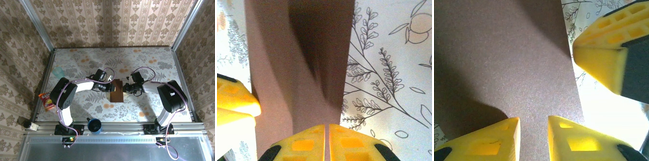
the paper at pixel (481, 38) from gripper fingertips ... 5.2 centimetres
